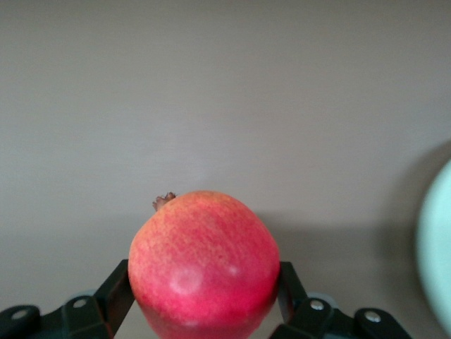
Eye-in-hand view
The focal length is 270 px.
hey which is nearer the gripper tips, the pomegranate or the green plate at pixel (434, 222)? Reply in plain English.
Closest is the pomegranate.
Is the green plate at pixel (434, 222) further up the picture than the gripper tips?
Yes.
